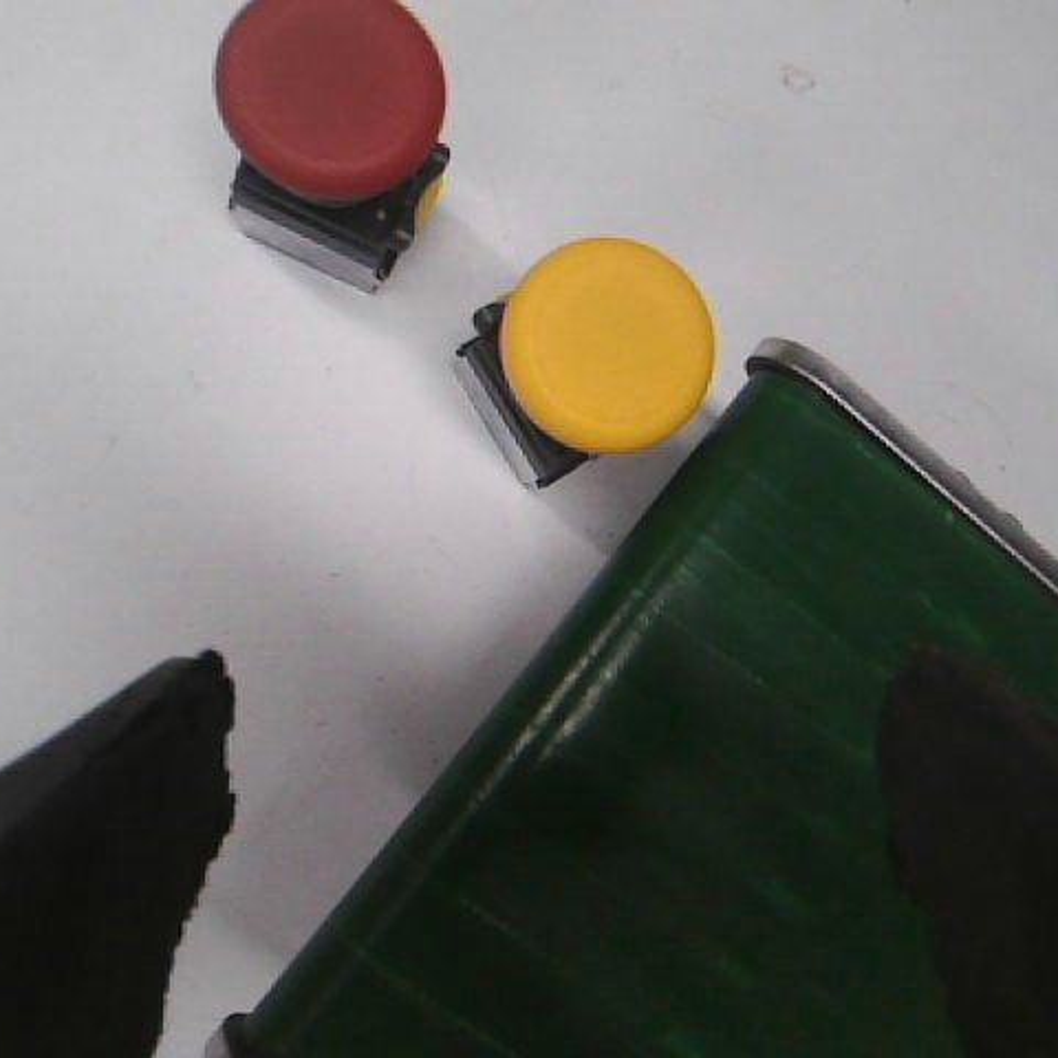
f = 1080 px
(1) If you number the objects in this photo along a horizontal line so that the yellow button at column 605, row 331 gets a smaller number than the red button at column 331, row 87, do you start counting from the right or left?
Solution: Right
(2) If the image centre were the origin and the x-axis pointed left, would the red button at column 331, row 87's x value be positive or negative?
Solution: Positive
